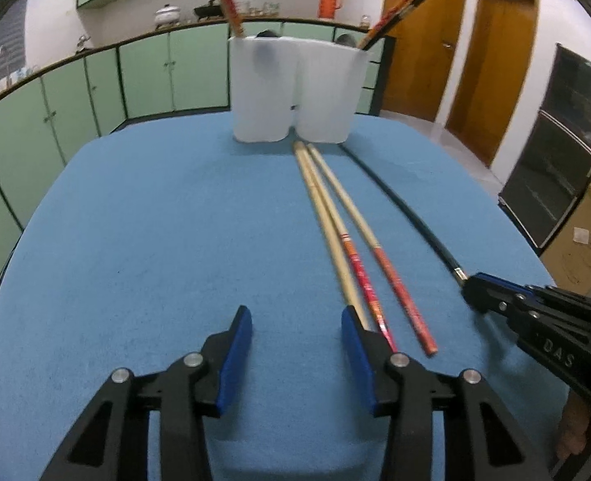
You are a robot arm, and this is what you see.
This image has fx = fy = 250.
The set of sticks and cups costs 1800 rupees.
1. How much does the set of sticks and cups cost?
1800 rupees
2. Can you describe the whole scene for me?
A blue-covered table stands in a room with pale green cabinets, white walls and wooden doors. On it are a white double cup holding some utensils and several thin sticks lying side by side. Black gripper jaws with blue tips reach in from the bottom, and another black gripper is at the right.
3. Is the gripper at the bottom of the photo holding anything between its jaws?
No, its jaws are open with nothing held between them.
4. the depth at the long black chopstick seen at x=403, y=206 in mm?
220
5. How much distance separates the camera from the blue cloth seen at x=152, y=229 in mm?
177
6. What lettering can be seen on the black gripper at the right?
It has the letters "DAS" printed on it in a light color.
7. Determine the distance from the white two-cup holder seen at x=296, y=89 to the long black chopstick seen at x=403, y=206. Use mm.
171
